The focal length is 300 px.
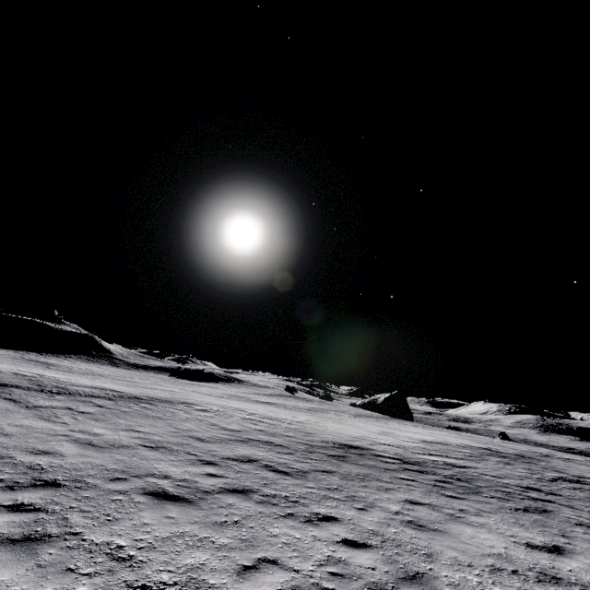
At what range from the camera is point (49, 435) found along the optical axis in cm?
895

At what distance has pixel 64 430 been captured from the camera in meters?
9.78

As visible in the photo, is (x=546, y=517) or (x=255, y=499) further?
(x=546, y=517)

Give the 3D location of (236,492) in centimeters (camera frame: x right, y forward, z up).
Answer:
(-141, 709, -476)

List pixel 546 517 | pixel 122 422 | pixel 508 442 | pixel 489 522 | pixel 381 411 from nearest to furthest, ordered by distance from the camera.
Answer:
pixel 489 522 < pixel 546 517 < pixel 122 422 < pixel 508 442 < pixel 381 411

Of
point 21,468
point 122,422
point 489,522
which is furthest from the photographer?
point 122,422

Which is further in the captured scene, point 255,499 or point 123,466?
point 123,466

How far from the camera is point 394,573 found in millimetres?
4820

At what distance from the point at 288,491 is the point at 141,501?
3.61 meters

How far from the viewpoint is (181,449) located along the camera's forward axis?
32.6ft

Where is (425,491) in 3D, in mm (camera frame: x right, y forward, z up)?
(4425, 10008, -6677)

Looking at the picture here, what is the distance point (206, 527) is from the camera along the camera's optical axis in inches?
208

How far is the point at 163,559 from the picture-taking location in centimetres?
421

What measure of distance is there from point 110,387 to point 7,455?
60.8 ft

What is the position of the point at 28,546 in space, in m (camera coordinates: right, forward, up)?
(-3.63, 4.01, -3.41)

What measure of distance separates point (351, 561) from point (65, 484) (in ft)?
18.9

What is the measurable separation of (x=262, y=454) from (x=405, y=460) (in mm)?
8062

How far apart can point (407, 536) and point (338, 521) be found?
1463 millimetres

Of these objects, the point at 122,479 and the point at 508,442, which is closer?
the point at 122,479

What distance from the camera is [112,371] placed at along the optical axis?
43.8m

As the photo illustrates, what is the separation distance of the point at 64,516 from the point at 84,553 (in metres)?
1.25

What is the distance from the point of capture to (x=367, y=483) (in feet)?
32.1

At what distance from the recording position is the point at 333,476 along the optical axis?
9.95m
